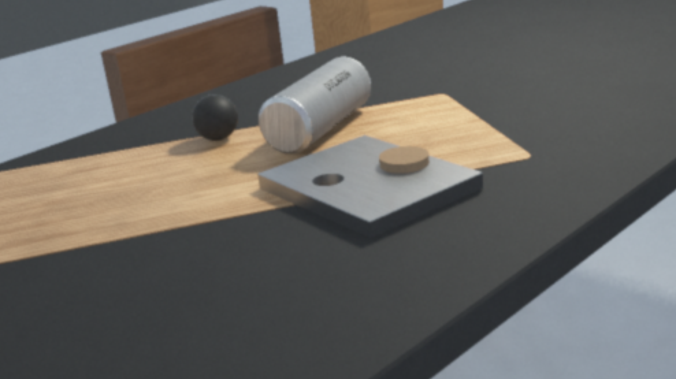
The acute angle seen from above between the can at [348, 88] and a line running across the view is 64°.
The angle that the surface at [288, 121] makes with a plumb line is 0°.
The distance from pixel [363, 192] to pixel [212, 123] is 0.214 m.
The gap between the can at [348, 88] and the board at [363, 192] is 0.024 m.
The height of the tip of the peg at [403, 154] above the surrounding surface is 0.008 m.
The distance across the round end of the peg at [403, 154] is 0.040 m.
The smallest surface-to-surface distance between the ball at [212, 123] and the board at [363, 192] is 0.113 m.
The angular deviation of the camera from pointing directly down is 67°.
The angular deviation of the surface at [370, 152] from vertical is 90°.
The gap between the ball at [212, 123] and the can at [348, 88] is 0.039 m.
